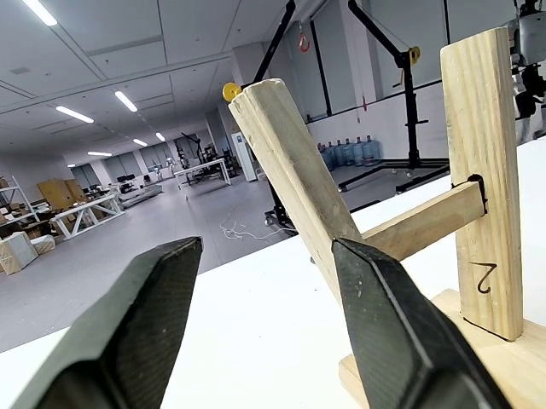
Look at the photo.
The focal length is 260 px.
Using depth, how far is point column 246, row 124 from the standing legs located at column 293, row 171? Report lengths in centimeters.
About 3.9 cm apart.
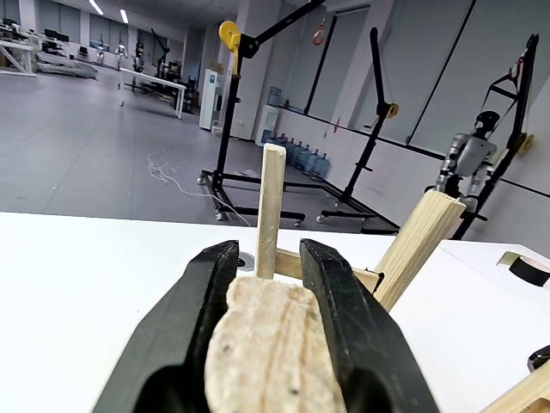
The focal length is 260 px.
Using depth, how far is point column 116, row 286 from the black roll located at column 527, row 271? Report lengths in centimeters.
About 103.5 cm apart.
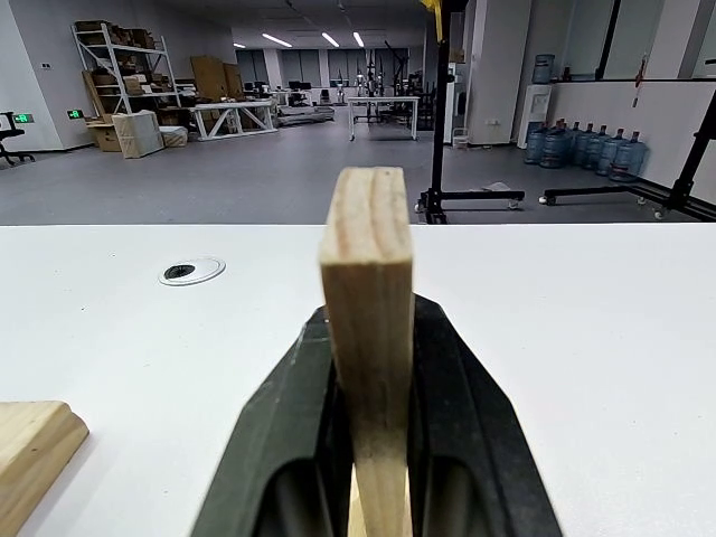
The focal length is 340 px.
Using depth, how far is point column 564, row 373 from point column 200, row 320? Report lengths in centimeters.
About 24.8 cm apart.
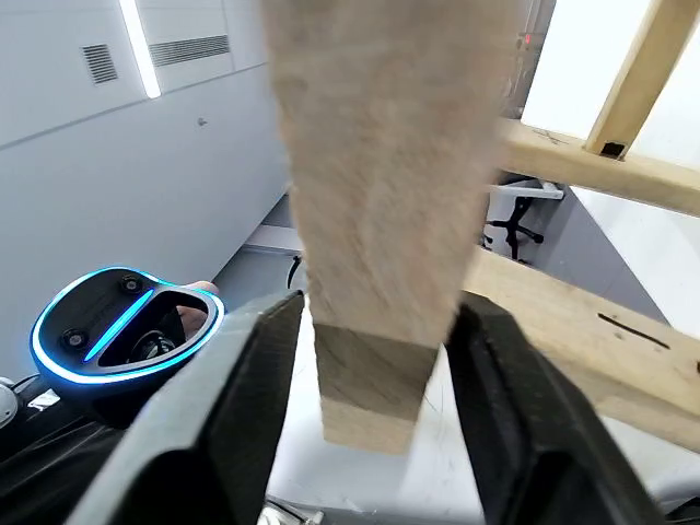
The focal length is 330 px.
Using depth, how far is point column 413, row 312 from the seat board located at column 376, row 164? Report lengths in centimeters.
About 3.4 cm apart.
